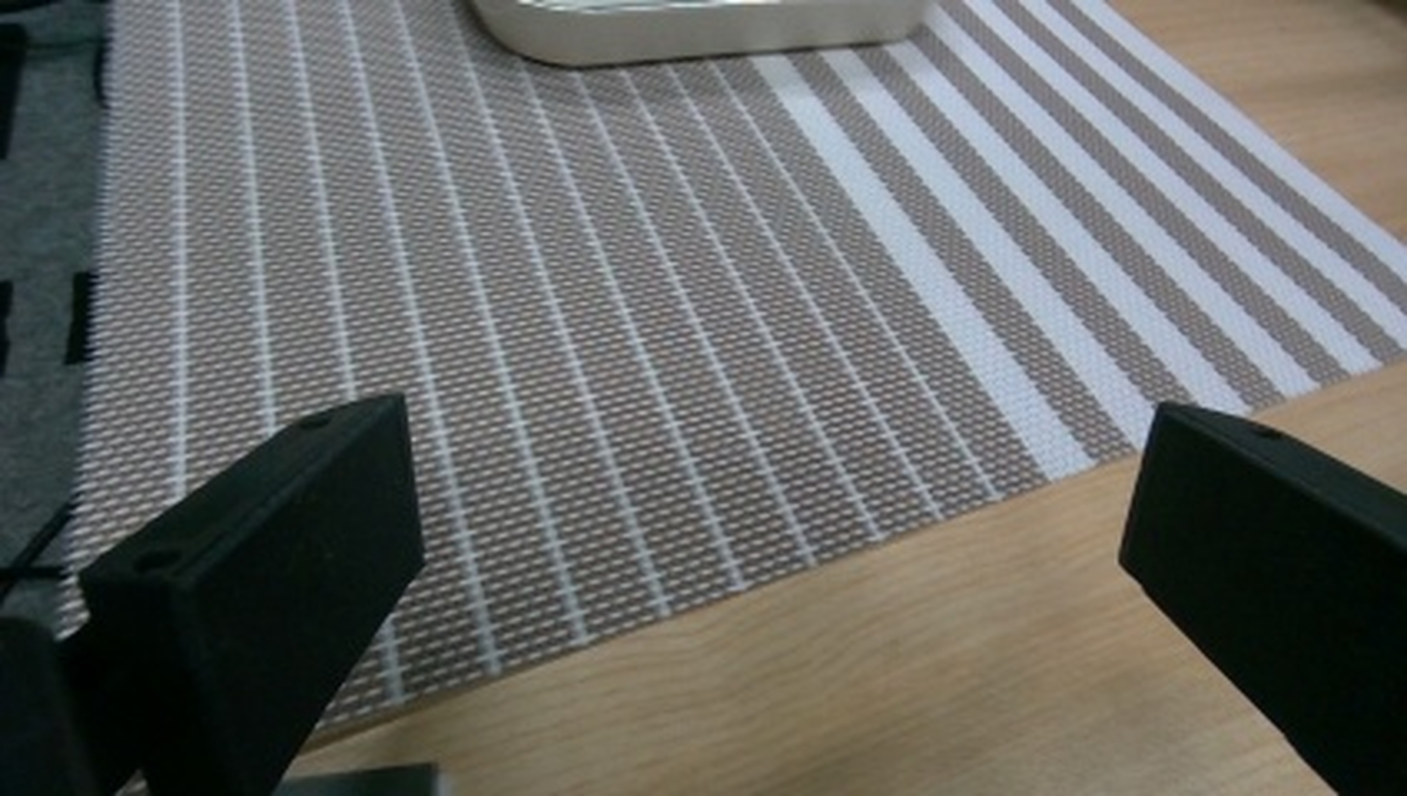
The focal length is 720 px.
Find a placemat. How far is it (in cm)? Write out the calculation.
Position in the image: (635, 316)
Opposite edges: (94, 363), (1385, 363)
Size in the image = 1385 - 94 = 1291 px
Real size ≈ 26.7 cm
Distance = focal length * real size / size in the image = 720 * 26.7 / 1291 = 14.9 cm
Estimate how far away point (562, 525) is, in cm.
11.5
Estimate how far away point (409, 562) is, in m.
0.085
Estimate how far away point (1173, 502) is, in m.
0.084
